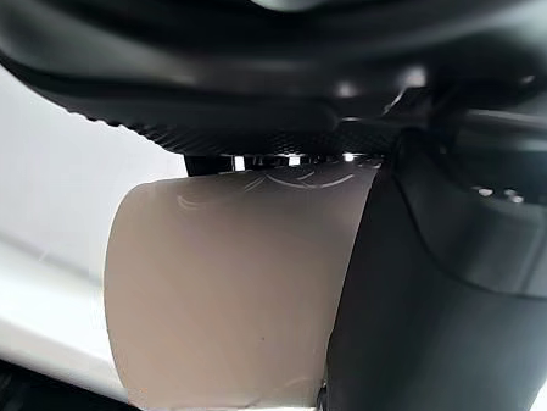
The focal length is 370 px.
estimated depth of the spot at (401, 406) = 66 millimeters
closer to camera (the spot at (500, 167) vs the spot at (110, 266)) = the spot at (500, 167)
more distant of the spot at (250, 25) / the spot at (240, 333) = the spot at (240, 333)
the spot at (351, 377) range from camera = 76 millimeters
